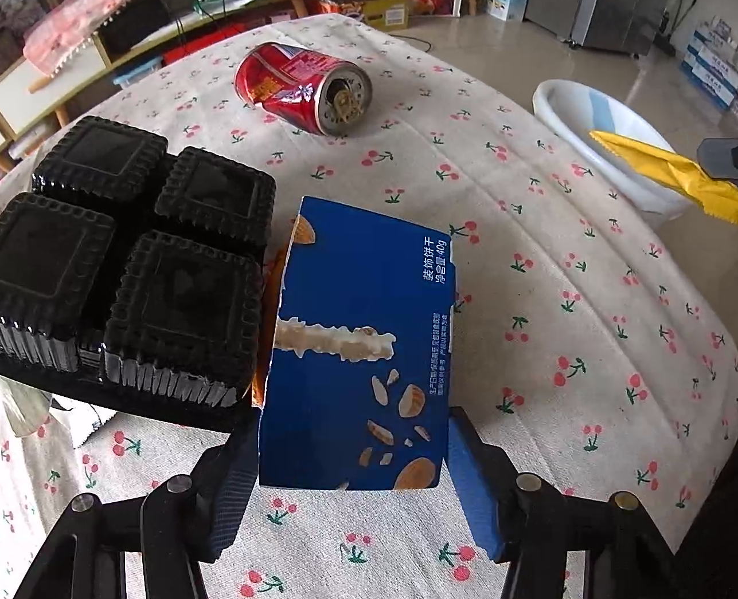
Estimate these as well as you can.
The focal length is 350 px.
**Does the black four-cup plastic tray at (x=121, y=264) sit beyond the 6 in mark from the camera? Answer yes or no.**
no

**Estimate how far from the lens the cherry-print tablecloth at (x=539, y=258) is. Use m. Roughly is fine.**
about 0.16 m

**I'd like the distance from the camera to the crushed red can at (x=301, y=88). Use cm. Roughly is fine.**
about 17 cm

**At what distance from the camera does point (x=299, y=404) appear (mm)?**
about 94 mm

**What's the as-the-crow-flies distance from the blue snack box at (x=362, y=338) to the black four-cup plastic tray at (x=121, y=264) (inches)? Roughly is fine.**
about 3 in

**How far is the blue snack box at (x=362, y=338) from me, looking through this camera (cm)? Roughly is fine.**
about 10 cm

